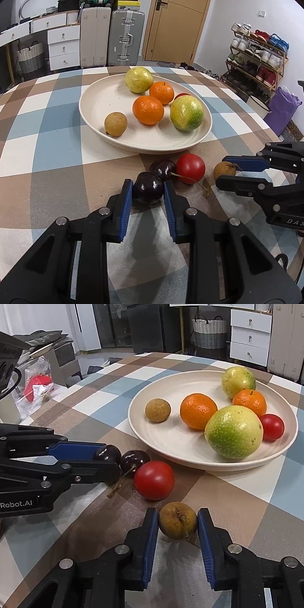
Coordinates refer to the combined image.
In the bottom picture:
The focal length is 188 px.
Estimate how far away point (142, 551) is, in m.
0.081
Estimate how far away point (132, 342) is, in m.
2.199
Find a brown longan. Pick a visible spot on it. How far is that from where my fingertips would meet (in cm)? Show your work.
Where the fingertips would meet: pixel (178, 520), depth ≈ 12.9 cm
Brown longan: pixel (177, 524), depth ≈ 13.0 cm
Forward = object depth - fingertip depth = 13.0 - 12.9 = 0.1 cm
Right of the fingertips ≈ -0.1 cm
Down from the fingertips ≈ 0.4 cm
Total distance = √(forward² + right² + down²) = √(0.1² + (-0.1)² + 0.4²) = 0.4 cm
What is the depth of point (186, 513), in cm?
13.6
